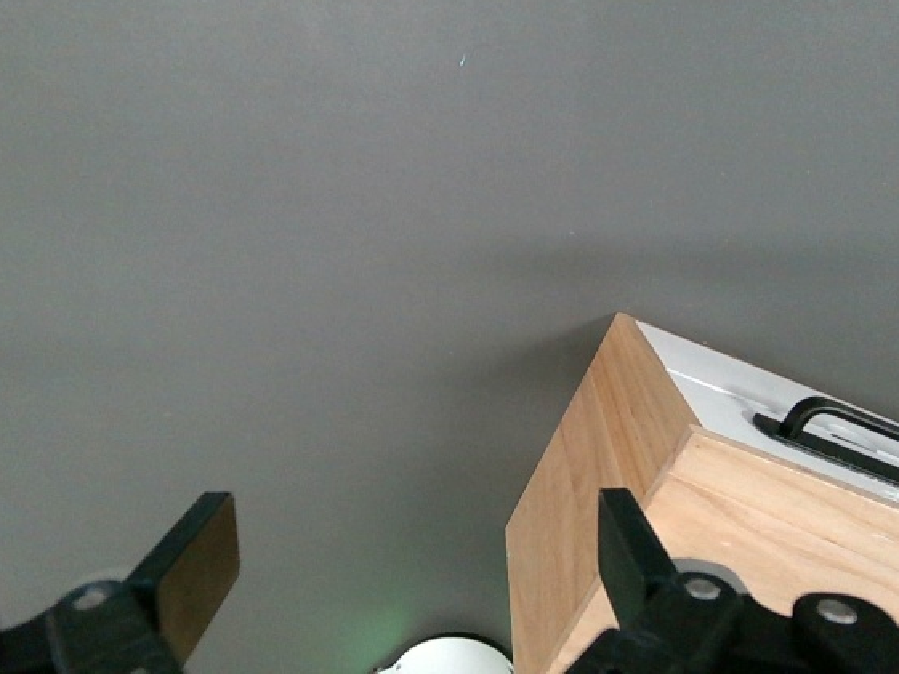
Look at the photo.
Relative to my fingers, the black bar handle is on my right.
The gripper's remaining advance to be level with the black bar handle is 0.241 metres.
